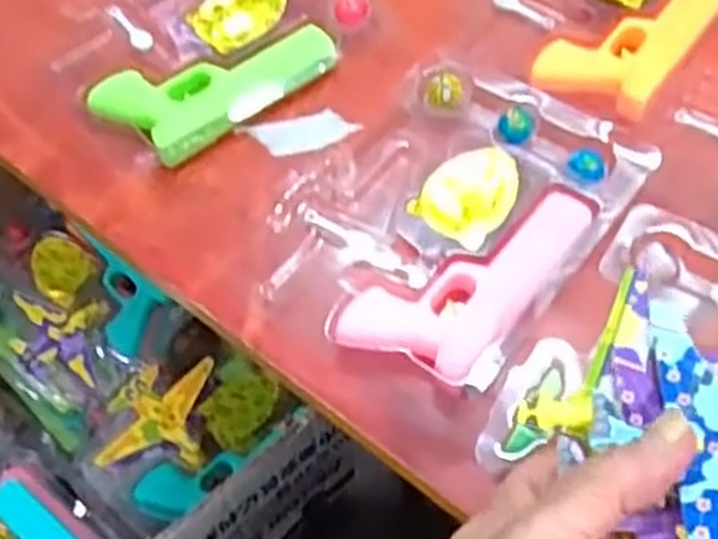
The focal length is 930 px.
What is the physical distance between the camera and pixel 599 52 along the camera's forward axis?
0.474m

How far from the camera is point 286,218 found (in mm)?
440

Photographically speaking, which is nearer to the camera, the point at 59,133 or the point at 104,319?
the point at 59,133

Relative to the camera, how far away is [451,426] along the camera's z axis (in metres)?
0.389

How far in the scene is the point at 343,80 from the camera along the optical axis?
1.606 feet

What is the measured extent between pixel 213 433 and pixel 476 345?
0.924ft

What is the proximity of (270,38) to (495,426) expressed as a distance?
243 millimetres

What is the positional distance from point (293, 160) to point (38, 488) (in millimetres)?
304

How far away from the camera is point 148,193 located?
464 millimetres

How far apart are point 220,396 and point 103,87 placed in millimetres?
234

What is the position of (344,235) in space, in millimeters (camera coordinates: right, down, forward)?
(-7, -16, 433)

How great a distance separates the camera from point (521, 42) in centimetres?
48.9

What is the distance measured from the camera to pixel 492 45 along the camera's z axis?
1.608 ft

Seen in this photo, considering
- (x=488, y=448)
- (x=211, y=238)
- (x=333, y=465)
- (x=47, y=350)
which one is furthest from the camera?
(x=47, y=350)

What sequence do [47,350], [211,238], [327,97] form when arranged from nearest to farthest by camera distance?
[211,238], [327,97], [47,350]

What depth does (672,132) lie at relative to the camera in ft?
1.492

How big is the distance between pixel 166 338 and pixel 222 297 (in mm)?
282

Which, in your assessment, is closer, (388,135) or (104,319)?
(388,135)

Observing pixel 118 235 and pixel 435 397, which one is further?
pixel 118 235

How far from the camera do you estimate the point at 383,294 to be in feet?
1.323

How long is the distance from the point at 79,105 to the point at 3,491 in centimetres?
26.8

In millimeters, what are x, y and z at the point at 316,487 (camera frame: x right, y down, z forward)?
(-28, 142, 602)

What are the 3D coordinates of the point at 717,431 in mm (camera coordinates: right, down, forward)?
(110, 50, 282)
